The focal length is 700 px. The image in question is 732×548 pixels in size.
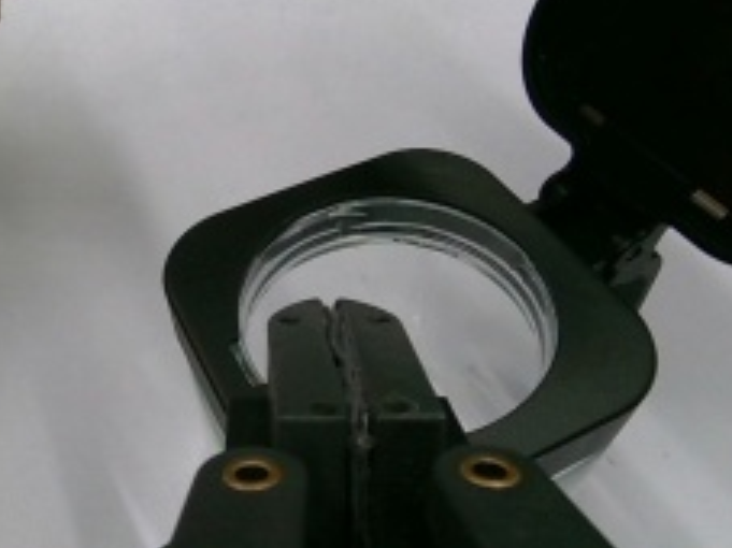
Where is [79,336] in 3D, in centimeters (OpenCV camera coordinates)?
(-9.5, 2.1, 22.1)

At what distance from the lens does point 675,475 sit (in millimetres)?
197

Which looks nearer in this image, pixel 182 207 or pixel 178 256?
pixel 178 256

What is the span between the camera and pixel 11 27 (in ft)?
1.12

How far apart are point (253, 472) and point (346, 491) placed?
0.01 m

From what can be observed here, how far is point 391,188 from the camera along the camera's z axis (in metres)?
0.15

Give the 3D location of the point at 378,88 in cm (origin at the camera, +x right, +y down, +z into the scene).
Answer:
(0.5, -8.1, 31.4)

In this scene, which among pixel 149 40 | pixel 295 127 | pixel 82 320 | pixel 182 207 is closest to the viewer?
pixel 82 320

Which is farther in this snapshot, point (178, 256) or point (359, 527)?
point (178, 256)

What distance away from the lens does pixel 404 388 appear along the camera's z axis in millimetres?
81

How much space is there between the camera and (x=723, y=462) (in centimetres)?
20.1

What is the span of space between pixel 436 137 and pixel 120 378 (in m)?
0.16

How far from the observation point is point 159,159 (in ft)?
0.92

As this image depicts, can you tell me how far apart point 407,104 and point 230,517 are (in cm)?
26.5

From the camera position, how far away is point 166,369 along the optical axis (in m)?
0.21

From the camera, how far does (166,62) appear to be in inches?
12.72

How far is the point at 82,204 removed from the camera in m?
0.26

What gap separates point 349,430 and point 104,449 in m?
0.14

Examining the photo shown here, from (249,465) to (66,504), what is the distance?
0.472 feet

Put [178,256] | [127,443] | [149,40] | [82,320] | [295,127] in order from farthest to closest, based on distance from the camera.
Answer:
[149,40] → [295,127] → [82,320] → [127,443] → [178,256]

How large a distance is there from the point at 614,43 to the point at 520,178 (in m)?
0.14

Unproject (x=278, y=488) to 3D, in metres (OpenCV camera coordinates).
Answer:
(-0.008, 0.020, 0.064)

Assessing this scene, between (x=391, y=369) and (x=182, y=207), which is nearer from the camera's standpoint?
(x=391, y=369)
